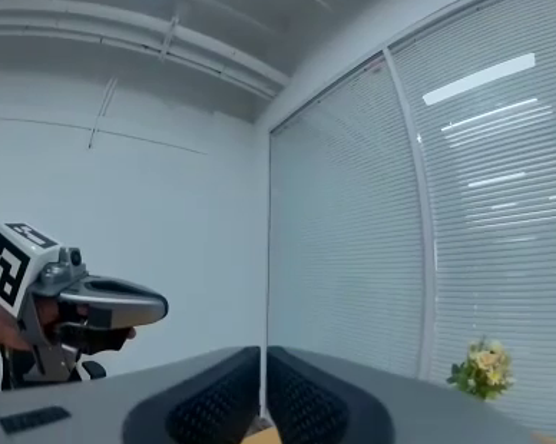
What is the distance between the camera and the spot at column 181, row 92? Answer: I'd estimate 1698 millimetres.
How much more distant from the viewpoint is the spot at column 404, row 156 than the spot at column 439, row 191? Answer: 131 millimetres farther.
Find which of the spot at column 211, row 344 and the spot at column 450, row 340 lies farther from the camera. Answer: Probably the spot at column 211, row 344.
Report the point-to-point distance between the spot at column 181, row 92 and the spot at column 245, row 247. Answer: It's about 1506 millimetres.
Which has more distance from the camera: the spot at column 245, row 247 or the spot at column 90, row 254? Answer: The spot at column 245, row 247.
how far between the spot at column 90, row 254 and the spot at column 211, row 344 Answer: 1049 millimetres or so.
